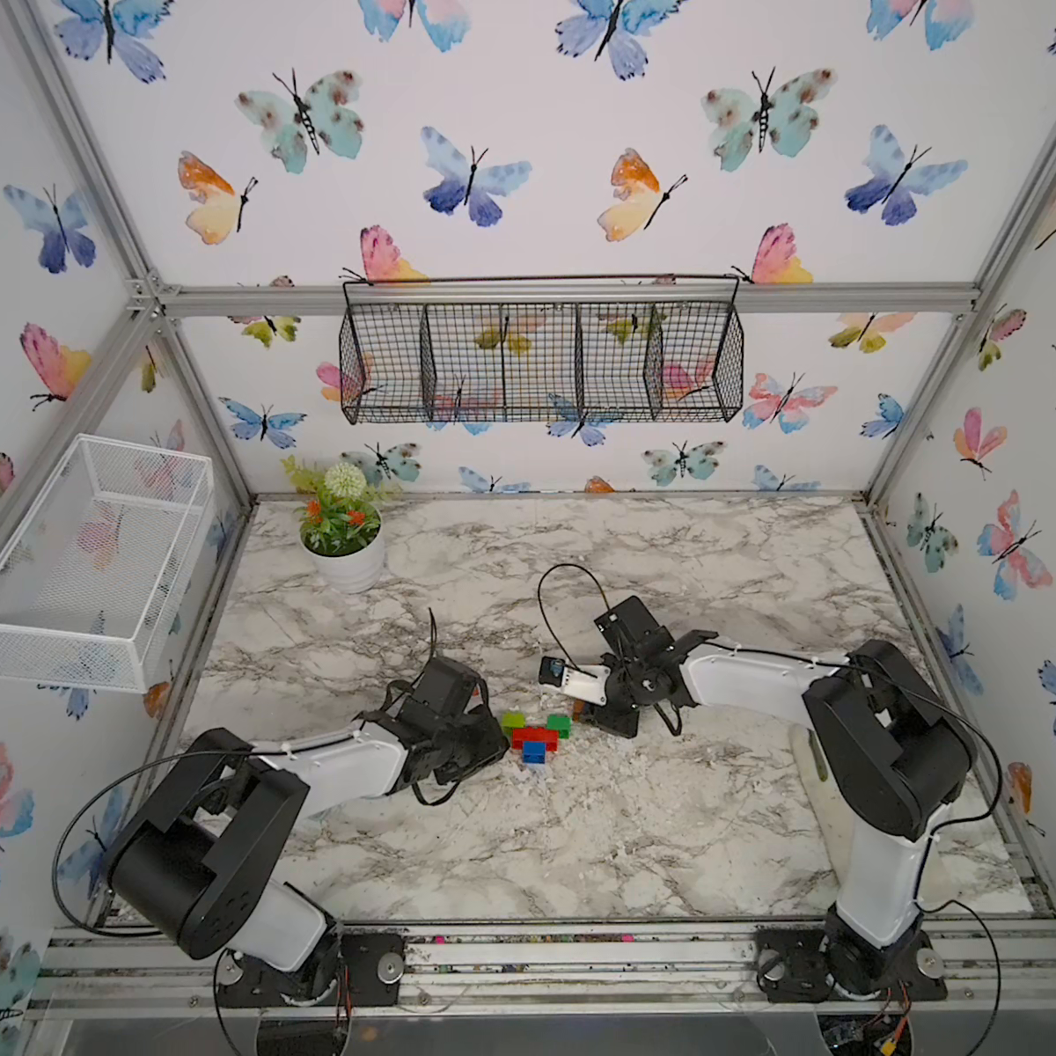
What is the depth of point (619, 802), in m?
0.881
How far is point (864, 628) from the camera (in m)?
1.051
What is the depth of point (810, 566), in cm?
113.9
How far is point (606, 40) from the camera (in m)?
0.744
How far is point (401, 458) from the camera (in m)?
1.213
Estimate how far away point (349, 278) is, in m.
0.953
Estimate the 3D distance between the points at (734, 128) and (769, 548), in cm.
64.2
